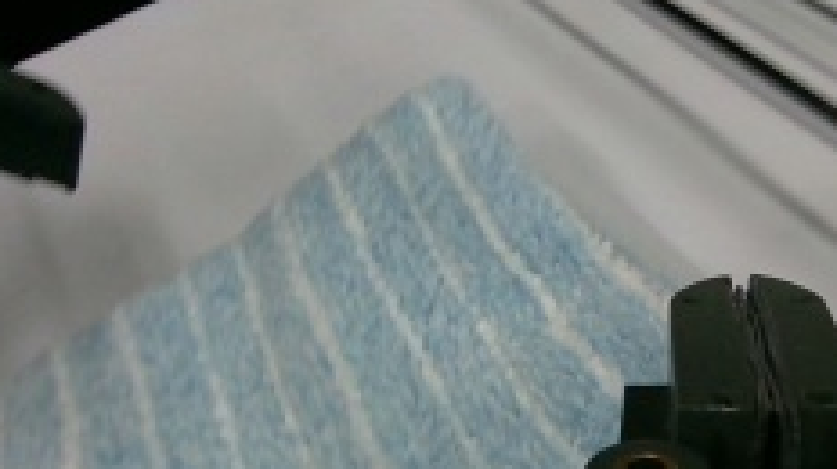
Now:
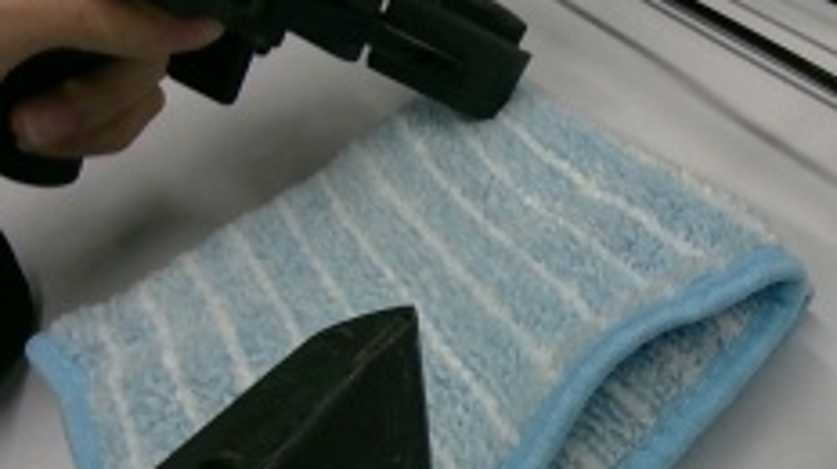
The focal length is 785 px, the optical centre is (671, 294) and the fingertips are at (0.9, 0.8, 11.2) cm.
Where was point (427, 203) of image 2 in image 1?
[350, 318]
